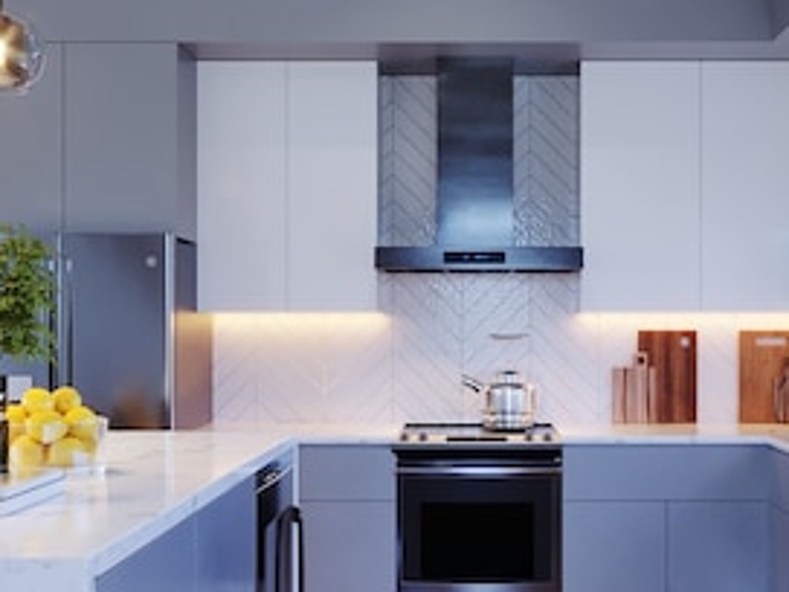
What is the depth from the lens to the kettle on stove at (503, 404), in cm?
429.7
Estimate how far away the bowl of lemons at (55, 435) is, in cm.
242.2
